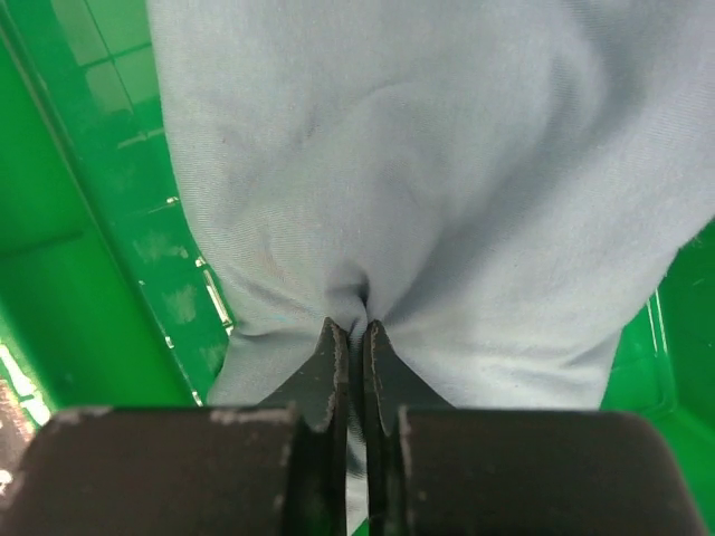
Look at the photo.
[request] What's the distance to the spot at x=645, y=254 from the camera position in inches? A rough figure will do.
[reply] 6 inches.
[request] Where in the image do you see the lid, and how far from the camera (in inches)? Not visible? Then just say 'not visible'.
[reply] not visible
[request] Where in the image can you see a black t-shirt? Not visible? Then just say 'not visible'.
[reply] not visible
